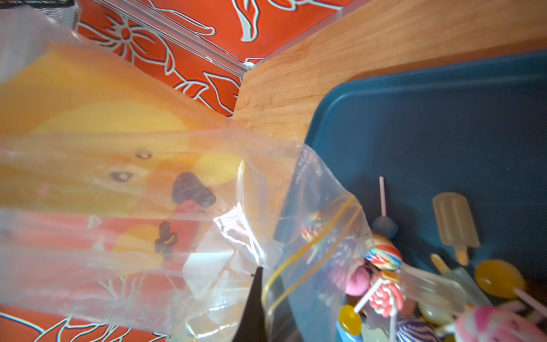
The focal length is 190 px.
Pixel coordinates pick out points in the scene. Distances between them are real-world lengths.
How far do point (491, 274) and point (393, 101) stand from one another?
119mm

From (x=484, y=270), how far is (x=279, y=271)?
4.10 inches

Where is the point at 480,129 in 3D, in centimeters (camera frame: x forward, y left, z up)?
(11.0, -12.3, 2.0)

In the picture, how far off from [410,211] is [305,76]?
220mm

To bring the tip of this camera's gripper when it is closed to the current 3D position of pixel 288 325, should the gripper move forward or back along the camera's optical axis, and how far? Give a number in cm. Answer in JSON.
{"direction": "back", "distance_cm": 3.4}

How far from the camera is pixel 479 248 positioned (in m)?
0.101

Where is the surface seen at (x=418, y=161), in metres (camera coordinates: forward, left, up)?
(0.134, -0.106, 0.003)

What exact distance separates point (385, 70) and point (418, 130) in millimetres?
68

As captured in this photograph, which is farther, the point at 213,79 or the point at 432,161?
the point at 213,79

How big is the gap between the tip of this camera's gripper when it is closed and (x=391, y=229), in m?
0.091

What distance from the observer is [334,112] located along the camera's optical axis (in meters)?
0.213

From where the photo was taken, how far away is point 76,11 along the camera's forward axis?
1.294ft

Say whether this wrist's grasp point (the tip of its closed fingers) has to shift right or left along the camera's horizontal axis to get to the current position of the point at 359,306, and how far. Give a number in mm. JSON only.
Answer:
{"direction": "right", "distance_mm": 59}

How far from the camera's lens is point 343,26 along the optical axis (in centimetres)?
23.8

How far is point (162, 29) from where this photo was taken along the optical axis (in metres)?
0.469

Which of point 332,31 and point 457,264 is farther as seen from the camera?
point 332,31

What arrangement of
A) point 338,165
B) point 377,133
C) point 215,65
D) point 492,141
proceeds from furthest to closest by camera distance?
point 215,65 > point 338,165 > point 377,133 > point 492,141

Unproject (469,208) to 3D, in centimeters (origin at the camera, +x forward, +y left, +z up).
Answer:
(10.7, -11.3, -2.2)

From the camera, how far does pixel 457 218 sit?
106 millimetres

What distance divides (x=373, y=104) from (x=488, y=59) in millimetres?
70

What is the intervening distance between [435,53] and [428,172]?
8.5 centimetres

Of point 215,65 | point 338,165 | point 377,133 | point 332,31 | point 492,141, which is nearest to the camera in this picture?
point 492,141

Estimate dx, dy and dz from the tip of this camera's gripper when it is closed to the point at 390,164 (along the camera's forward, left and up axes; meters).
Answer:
(0.054, -0.095, 0.053)

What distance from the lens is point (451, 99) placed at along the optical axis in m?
0.125

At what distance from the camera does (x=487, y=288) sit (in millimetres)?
89

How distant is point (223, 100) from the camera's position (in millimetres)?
584

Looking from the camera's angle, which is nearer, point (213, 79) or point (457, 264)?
point (457, 264)
